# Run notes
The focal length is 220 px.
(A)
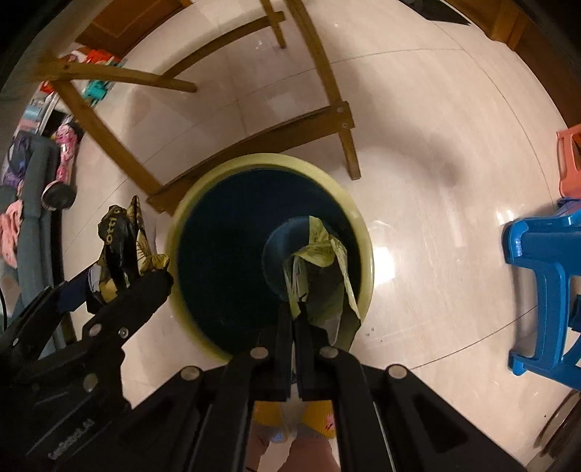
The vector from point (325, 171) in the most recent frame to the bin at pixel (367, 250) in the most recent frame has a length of 30.2 cm.
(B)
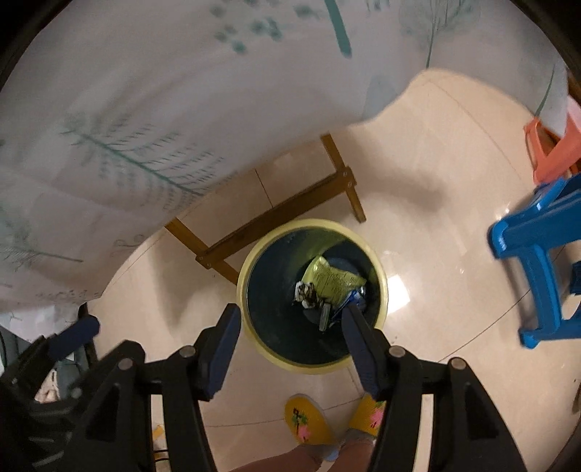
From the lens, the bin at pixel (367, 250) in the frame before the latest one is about 19.0 cm away.
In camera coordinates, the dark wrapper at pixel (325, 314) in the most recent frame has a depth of 48.4 cm.
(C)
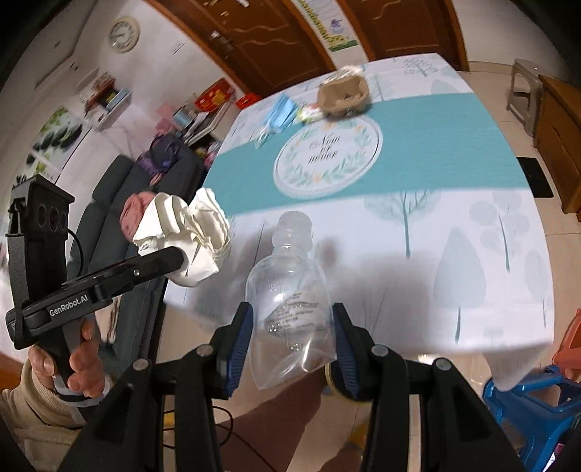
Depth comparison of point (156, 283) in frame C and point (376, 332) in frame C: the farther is point (156, 283) in frame C.
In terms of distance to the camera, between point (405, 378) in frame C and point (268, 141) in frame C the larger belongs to point (268, 141) in frame C.
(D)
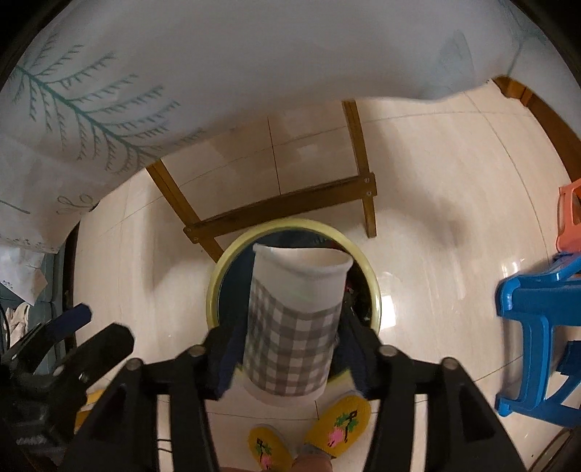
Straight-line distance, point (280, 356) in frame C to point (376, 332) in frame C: 12.0 cm.
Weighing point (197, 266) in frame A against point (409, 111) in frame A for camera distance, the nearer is point (197, 266) in frame A.
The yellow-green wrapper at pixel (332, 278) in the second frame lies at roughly 49.5 cm from the camera.
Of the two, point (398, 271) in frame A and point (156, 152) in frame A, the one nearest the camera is point (398, 271) in frame A.
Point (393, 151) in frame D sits 52.7 cm from the camera.
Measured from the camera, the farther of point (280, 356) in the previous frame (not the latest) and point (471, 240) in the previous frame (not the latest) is point (471, 240) in the previous frame (not the latest).
